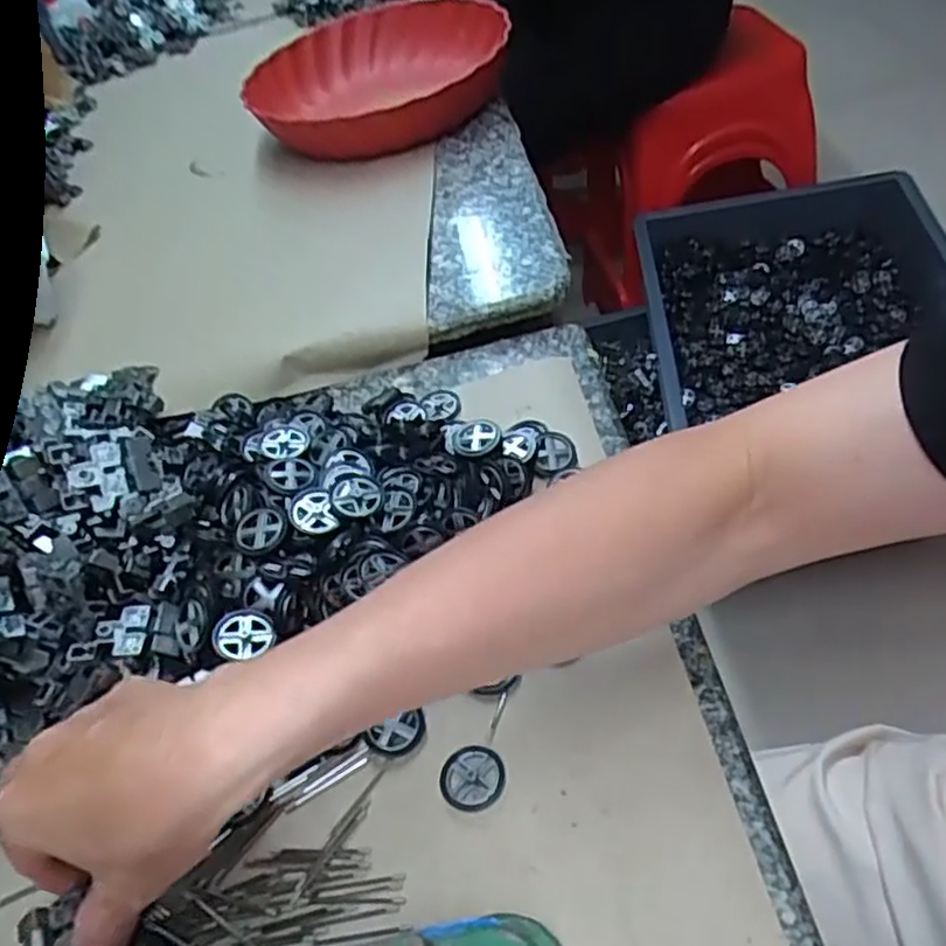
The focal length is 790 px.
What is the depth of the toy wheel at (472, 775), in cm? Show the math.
Edge pixels: (473, 745), (473, 813)
Actual span ≈ 2.9 cm
Span in the image = 813 − 745 = 68 px
Depth = focal length × actual span / span in the image = 790 × 2.9 / 68 = 33.7 cm
